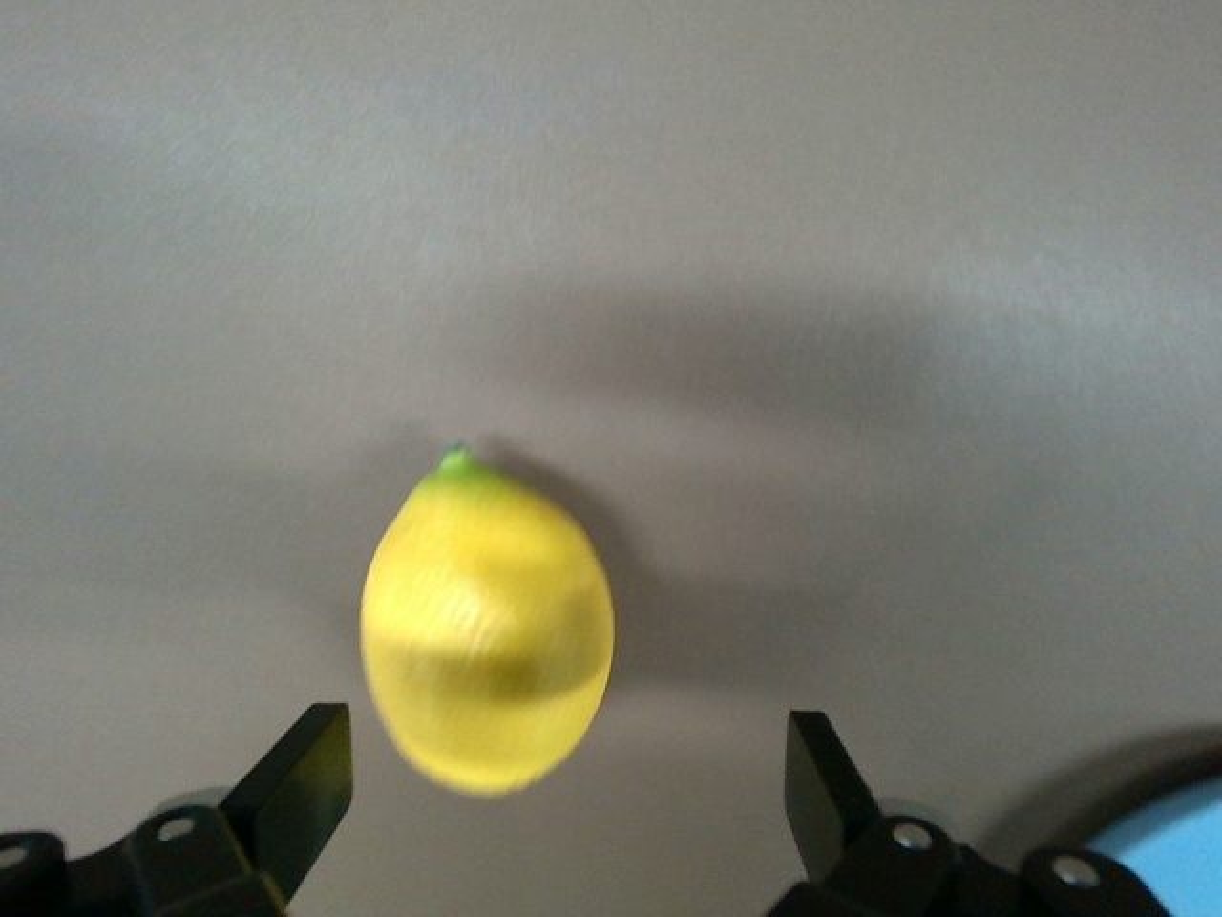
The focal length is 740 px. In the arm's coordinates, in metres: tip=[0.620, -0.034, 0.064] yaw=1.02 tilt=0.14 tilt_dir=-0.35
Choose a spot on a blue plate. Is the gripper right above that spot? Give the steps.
Blue plate: at (1175, 858)
Going straight down, the gripper lands at: (573, 697)
Gap right in the picture ~ 0.202 m
Gap up in the picture ~ -0.094 m
Picture right, in the arm's axes = (cos(yaw), sin(yaw)) = (cos(1.02), sin(1.02)) = (0.523, 0.852)
Picture up, in the arm's axes = (-sin(yaw), cos(yaw)) = (-0.852, 0.523)
Move = gap right * picture right + gap up * picture up = 0.202 * (0.523, 0.852) + (-0.094) * (-0.852, 0.523) = (0.186, 0.123) m
New position = tip + move = (0.620, -0.034) + (0.186, 0.123) = (0.806, 0.089) m
Distance to move = sqrt(0.186**2 + 0.123**2) = 0.223 m
Lined up (within 0.02 m)? 0.223 >= 0.02, so no
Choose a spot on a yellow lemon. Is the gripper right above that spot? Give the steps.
Yellow lemon: at (487, 631)
Going straight down, the gripper lands at: (573, 697)
Gap right in the picture ~ -0.019 m
Gap up in the picture ~ 0.021 m
Picture right, in the arm's axes = (cos(yaw), sin(yaw)) = (cos(1.02), sin(1.02)) = (0.523, 0.852)
Picture up, in the arm's axes = (-sin(yaw), cos(yaw)) = (-0.852, 0.523)
Move = gap right * picture right + gap up * picture up = -0.019 * (0.523, 0.852) + 0.021 * (-0.852, 0.523) = (-0.028, -0.005) m
New position = tip + move = (0.620, -0.034) + (-0.028, -0.005) = (0.592, -0.039) m
Distance to move = sqrt((-0.028)**2 + (-0.005)**2) = 0.028 m
Lined up (within 0.02 m)? 0.028 >= 0.02, so no
